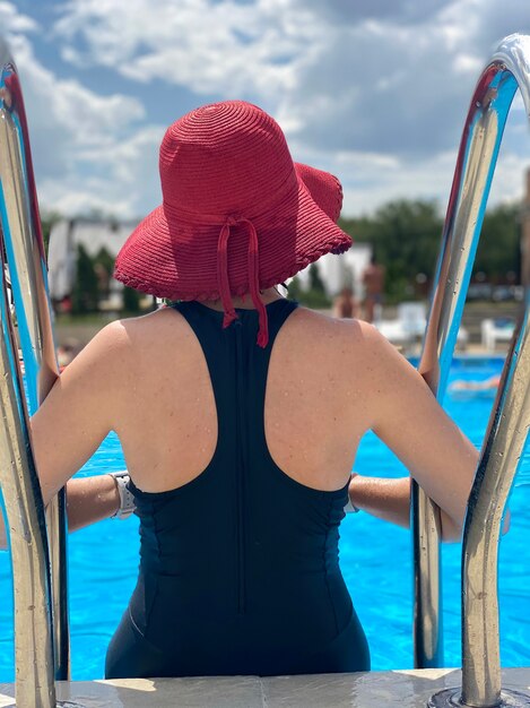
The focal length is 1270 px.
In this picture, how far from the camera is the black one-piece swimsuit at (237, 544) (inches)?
67 in.
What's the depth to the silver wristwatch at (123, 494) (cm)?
197 cm.
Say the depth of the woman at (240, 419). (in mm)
1636 mm.
